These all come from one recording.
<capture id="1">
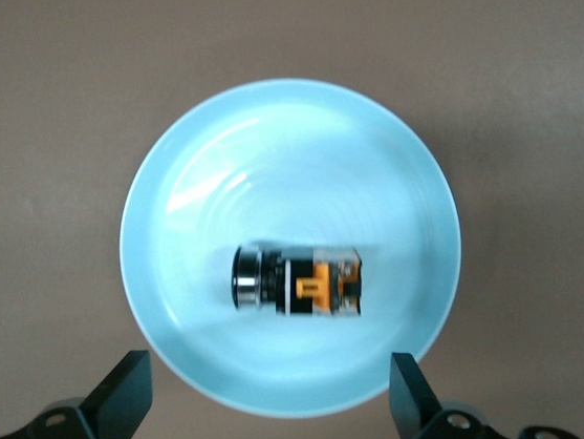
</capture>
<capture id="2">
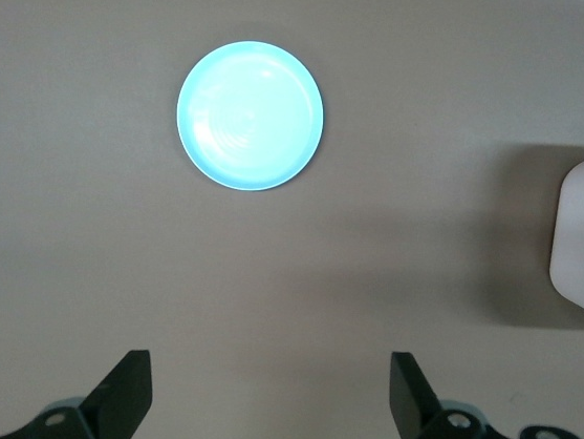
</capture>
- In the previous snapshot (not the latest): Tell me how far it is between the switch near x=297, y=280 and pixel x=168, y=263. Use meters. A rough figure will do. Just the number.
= 0.08
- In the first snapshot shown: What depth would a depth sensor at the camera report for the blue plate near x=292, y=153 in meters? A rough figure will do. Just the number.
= 0.23
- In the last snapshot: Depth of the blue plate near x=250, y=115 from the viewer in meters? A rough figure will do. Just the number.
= 0.53
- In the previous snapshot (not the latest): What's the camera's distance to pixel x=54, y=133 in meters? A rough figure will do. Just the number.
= 0.24
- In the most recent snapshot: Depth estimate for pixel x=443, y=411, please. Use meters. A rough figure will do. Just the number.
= 0.11
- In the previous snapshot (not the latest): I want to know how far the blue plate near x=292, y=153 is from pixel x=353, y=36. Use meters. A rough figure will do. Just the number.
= 0.07
